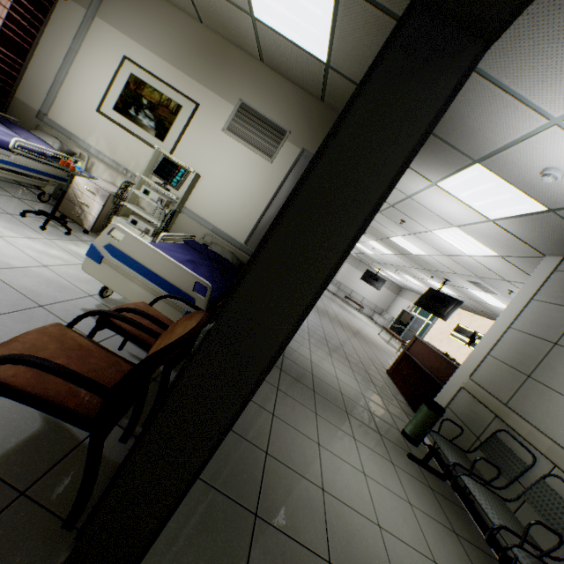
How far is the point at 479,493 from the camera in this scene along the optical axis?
2486mm

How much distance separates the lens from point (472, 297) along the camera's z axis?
32.0 ft

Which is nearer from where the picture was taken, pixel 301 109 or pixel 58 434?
pixel 58 434

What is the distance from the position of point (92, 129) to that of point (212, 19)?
2.32 meters

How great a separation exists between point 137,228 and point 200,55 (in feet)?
8.68

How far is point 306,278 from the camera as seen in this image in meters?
0.80

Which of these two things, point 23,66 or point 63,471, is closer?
point 63,471

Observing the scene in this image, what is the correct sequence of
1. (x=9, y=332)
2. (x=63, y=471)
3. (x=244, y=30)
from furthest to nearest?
(x=244, y=30) → (x=9, y=332) → (x=63, y=471)

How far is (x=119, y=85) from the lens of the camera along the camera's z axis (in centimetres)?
412

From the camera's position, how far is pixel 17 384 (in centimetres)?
100

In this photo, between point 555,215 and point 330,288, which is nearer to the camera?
point 555,215

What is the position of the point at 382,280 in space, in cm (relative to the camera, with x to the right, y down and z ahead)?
(675, -9, 1888)

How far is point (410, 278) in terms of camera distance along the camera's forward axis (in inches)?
576

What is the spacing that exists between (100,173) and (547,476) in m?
6.49

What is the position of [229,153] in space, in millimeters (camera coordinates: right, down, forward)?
(-768, -1879, 4133)

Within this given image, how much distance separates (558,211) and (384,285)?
1965cm

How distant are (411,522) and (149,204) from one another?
4860 millimetres

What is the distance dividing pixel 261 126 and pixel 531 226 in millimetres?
3892

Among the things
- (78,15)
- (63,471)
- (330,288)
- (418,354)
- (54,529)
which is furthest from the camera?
(330,288)

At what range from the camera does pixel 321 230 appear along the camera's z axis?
0.78 meters

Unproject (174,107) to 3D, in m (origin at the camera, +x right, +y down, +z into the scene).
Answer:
(-1.56, -2.53, 4.11)

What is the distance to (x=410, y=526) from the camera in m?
2.30

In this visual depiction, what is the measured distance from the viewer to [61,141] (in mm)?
4129
